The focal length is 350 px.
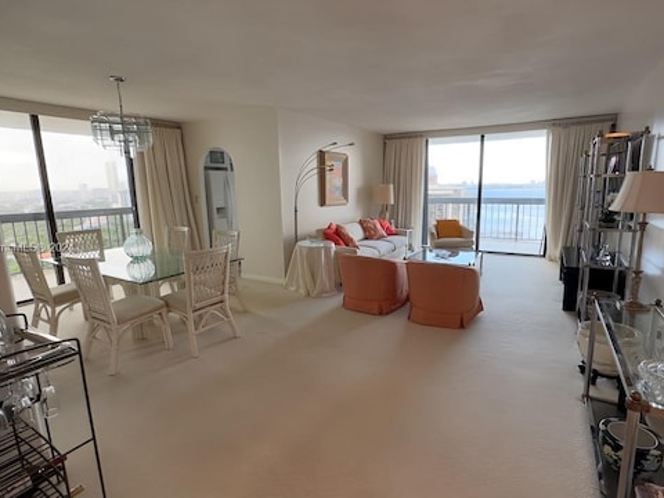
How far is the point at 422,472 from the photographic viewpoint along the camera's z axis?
174 cm

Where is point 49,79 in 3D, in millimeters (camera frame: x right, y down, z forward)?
(-2584, -1553, 3354)

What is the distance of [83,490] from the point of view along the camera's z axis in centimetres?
173

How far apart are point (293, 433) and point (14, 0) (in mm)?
2755

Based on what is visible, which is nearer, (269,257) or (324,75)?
(324,75)

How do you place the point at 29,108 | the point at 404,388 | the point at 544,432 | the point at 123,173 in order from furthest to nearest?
the point at 123,173 > the point at 29,108 > the point at 404,388 > the point at 544,432

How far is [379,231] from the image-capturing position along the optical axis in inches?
240

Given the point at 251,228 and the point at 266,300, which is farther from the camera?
the point at 251,228

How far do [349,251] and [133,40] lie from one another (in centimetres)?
307

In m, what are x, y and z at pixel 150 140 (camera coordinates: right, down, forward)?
(-1.71, -1.03, 3.43)

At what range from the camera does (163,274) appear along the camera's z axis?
3071 millimetres

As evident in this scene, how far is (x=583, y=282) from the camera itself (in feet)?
10.7

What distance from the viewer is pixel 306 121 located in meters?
5.20

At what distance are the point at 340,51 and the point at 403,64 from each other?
1.96 feet

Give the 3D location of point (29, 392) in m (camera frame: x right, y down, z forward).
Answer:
(-1.24, 0.59, 1.51)

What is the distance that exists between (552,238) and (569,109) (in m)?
2.16

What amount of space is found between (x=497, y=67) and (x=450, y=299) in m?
2.09

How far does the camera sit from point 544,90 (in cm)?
376

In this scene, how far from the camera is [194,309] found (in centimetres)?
308

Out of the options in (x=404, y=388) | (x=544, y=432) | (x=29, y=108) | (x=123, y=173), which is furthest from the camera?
(x=123, y=173)

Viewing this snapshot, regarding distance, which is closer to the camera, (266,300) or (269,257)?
(266,300)

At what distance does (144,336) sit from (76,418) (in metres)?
1.18

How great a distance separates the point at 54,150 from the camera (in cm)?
473
